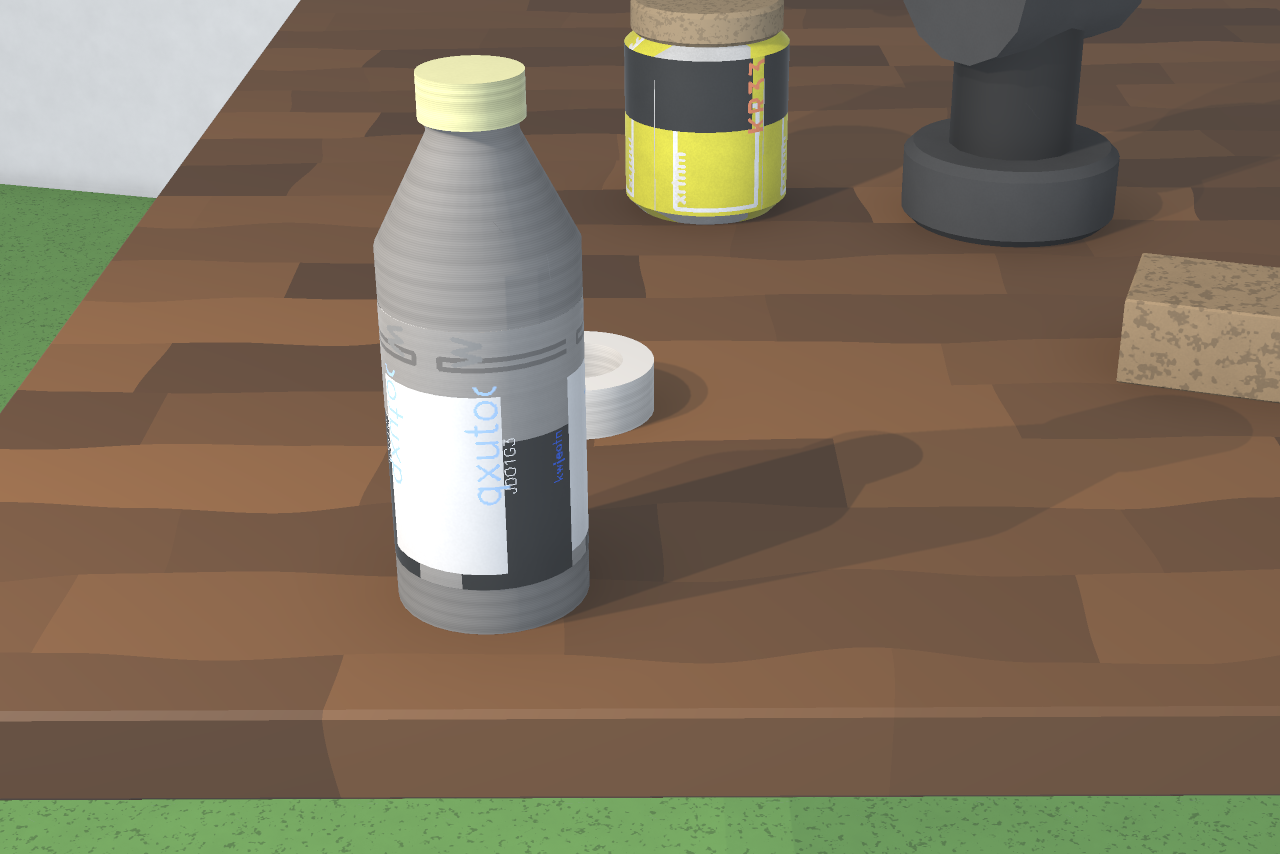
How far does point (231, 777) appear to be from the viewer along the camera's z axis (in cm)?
53.2

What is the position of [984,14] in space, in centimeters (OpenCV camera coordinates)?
(14.7, -17.6, 81.4)

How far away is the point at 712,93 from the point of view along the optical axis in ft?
2.783

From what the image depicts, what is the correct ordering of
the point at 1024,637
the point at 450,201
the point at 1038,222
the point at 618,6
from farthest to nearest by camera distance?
the point at 618,6 > the point at 1038,222 > the point at 1024,637 > the point at 450,201

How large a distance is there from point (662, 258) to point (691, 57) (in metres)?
0.090

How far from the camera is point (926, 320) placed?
774 mm

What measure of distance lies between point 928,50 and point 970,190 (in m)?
0.347

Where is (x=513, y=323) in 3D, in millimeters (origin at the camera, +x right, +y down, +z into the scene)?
(-34, -28, 519)

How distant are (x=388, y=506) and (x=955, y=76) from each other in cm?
37.0

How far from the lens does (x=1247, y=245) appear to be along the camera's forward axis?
85.0 centimetres

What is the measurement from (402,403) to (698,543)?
119mm

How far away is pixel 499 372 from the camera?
0.524 metres

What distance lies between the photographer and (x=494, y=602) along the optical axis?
55.4 cm

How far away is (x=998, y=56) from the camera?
81.7 cm

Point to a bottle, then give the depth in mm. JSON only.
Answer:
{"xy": [483, 363], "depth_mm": 522}

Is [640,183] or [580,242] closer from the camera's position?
[580,242]

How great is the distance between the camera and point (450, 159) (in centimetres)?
51.2

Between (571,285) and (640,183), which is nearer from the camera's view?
(571,285)
